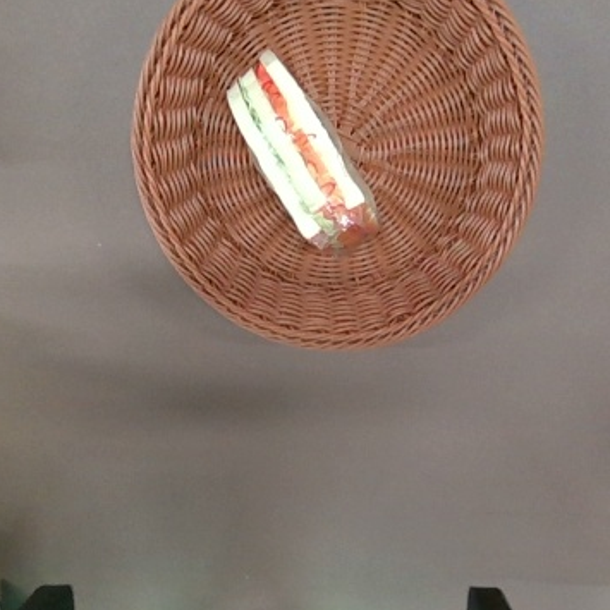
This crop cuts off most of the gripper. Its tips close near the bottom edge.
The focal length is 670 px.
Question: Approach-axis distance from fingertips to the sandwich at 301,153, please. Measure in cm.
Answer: 30.2

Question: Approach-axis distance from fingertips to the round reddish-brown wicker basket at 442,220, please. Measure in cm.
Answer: 39.9

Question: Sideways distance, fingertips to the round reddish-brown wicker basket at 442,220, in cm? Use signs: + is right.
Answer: 10.8

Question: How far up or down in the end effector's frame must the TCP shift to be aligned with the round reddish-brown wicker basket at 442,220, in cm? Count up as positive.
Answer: 11.9

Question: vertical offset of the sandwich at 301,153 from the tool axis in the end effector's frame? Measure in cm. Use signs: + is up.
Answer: 15.5

